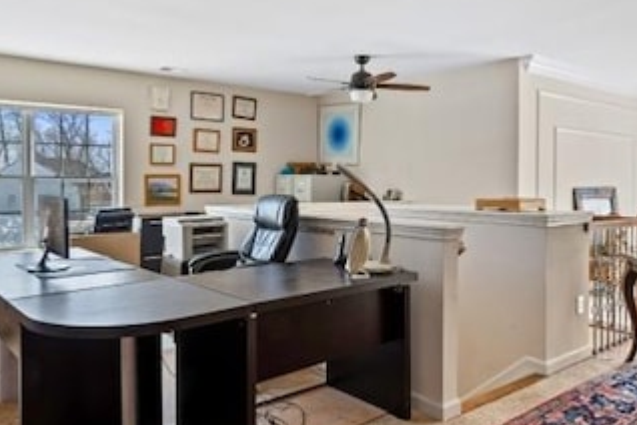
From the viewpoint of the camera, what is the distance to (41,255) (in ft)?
10.8

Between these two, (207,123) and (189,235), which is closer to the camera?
(189,235)

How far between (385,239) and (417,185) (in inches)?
127

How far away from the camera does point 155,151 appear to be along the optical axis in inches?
237

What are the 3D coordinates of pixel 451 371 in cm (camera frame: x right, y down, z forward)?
(67, 81, 291)

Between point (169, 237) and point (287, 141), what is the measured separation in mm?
2544

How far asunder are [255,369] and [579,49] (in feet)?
13.5

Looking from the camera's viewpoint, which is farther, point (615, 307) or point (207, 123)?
point (207, 123)

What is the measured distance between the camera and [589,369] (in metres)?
3.66

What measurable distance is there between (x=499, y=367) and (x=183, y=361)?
2.28 metres

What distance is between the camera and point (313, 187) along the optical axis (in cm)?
679

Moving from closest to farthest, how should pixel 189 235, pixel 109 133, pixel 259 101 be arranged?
pixel 189 235 < pixel 109 133 < pixel 259 101

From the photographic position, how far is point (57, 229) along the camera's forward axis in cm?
285

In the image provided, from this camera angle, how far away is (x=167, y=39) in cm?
445

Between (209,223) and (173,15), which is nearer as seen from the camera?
(173,15)

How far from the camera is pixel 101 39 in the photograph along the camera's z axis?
4.45m

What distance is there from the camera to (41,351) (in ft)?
7.38

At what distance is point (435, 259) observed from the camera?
2880mm

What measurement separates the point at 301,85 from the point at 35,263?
4201 millimetres

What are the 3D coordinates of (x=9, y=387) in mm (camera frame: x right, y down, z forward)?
(-1631, 919, 2936)

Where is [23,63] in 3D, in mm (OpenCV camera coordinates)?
(-2744, -1386, 5139)

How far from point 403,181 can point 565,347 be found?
2.94 metres

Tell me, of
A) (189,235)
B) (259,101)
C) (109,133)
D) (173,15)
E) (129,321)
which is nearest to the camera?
(129,321)
